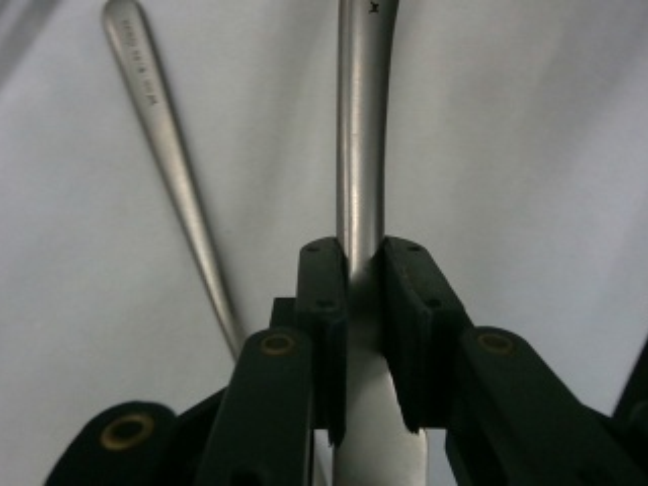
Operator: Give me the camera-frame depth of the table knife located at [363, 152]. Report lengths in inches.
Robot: 3.6 in
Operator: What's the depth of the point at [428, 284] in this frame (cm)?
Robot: 7.8 cm
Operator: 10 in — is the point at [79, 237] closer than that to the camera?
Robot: yes
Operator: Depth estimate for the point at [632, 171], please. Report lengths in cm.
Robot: 15.8 cm
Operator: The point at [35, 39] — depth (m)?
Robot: 0.138 m
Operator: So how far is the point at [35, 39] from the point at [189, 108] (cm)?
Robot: 5.2 cm
